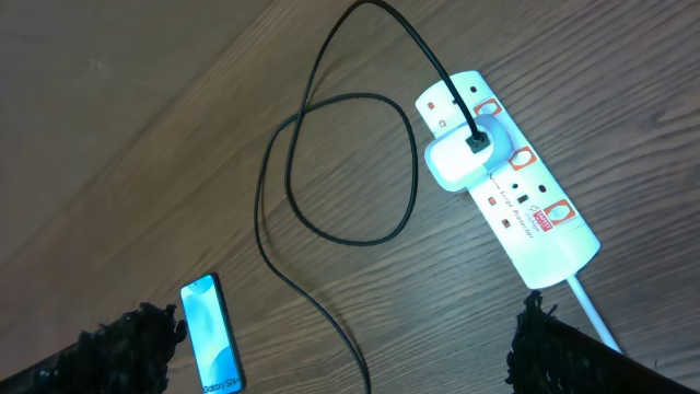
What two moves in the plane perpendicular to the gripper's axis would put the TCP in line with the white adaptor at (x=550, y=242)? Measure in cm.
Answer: Shift 16.6cm to the right and 8.4cm down.
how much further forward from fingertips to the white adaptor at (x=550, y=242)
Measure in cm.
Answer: About 17.7cm, forward only.
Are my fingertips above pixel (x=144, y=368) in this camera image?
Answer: Yes.
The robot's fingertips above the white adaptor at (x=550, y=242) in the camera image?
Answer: No.
